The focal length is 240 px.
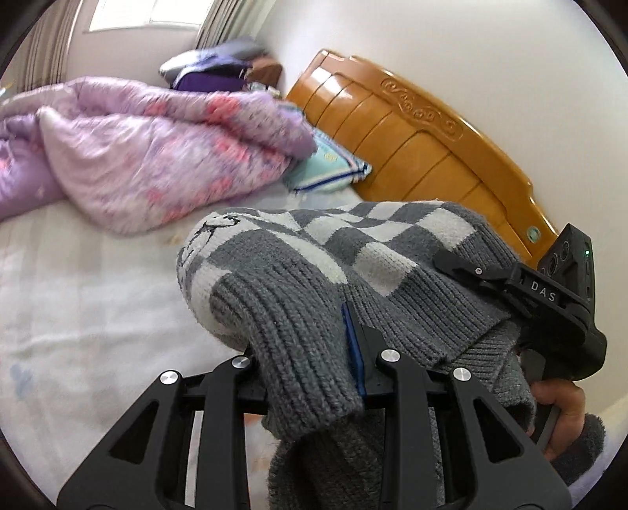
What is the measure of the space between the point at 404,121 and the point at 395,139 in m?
0.103

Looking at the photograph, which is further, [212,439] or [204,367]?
[204,367]

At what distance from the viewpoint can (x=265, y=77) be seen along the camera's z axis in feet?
5.437

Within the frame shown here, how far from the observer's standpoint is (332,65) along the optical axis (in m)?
1.152

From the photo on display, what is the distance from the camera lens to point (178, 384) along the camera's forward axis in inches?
2.38

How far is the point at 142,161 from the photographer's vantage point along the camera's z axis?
49.2cm

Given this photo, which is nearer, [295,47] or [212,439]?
[212,439]

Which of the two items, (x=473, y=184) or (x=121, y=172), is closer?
(x=121, y=172)

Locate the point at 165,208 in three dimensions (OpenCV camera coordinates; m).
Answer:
(-0.375, -0.117, 0.521)

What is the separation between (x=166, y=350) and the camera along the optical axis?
1.255 ft

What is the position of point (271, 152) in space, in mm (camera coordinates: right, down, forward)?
(-136, -335, 738)

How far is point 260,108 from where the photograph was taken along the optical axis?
62.9 cm

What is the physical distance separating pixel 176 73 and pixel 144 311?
2.048 metres

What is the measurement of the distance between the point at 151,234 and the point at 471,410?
670mm

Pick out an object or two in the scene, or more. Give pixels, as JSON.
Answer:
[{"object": "white bedsheet", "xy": [79, 298]}, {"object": "grey-and-white checkered knit sweater", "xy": [314, 251]}]

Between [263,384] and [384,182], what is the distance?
1.045 m

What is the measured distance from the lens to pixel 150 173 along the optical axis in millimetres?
497

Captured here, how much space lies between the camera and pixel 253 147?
689 millimetres
